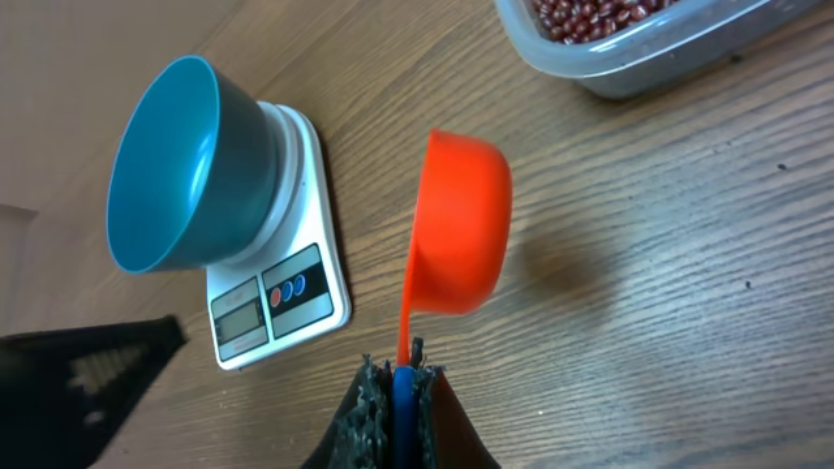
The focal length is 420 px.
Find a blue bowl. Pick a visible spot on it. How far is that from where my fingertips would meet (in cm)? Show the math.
Where the fingertips would meet: at (412, 387), depth ~ 9.5 cm
Blue bowl: at (177, 189), depth ~ 38.8 cm
Forward = object depth - fingertip depth = 38.8 - 9.5 = 29.3 cm
Right of the fingertips ~ -21.7 cm
Down from the fingertips ~ -7.4 cm
Distance = sqrt(forward**2 + right**2 + down**2) = sqrt(29.3**2 + (-21.7)**2 + (-7.4)**2) = 37.2 cm
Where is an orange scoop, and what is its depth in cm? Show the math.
Location: (464, 197)
Opposite edges: (411, 245), (502, 260)
Size in the image = sqrt((502 - 411)**2 + (260 - 245)**2) = 92 px
Actual size ~ 2.9 cm
Distance = focal length * actual size / size in the image = 420 * 2.9 / 92 = 13.2 cm
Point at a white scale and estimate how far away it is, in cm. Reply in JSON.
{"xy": [279, 301], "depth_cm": 32.8}
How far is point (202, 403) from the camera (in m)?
0.390
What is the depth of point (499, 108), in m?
0.272
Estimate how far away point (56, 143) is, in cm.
67.6
